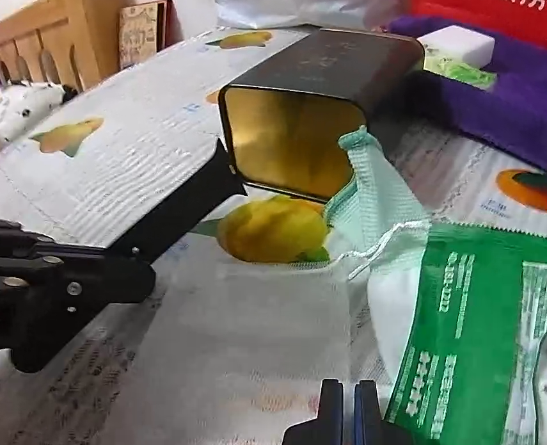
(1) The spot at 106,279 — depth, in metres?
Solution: Close to 0.141 m.
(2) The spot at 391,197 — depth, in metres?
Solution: Close to 0.154 m.
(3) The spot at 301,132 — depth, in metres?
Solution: Close to 0.187 m.
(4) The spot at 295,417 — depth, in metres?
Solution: Close to 0.122 m.
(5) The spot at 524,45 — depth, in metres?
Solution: Close to 0.331 m.
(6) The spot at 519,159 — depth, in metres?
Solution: Close to 0.226 m.
